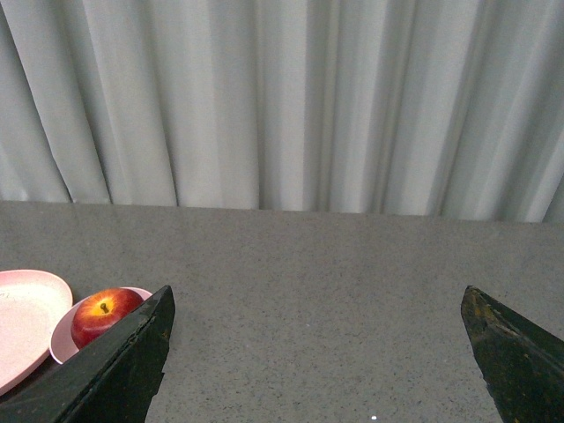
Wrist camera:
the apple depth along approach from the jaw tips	21 cm
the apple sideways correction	left 20 cm
